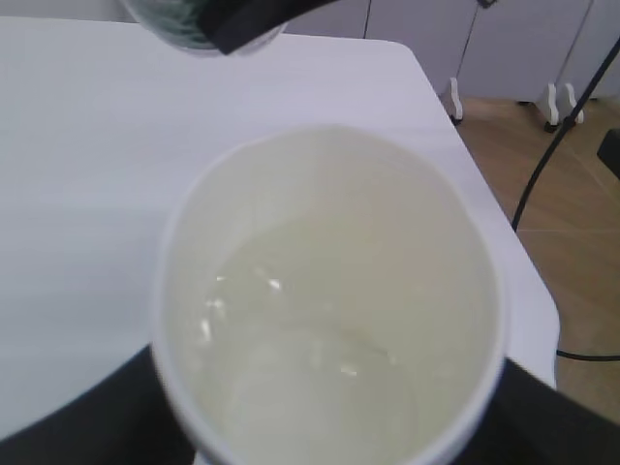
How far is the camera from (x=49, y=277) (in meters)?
0.245

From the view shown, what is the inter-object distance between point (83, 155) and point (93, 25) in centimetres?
22.0

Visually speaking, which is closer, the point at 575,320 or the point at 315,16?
the point at 575,320

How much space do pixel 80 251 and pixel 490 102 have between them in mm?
1837

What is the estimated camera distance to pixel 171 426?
8.5 centimetres

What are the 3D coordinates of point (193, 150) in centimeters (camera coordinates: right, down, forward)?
(-8.3, -4.7, 33.8)

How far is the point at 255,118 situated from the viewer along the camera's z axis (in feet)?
1.234

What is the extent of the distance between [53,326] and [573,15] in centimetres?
179.6

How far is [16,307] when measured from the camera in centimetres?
23.1

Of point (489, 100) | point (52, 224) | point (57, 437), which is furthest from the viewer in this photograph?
point (489, 100)

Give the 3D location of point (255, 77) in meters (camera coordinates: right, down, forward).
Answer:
(-0.049, -0.124, 0.426)

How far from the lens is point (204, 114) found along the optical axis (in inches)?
14.72

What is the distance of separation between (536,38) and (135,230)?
1686 mm

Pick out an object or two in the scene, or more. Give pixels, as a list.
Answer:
- black cable [552,145]

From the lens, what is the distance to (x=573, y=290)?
1.171 m

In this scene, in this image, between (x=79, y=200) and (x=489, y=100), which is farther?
(x=489, y=100)

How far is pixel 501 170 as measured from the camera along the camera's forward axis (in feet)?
4.938

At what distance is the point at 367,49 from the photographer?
0.492 meters
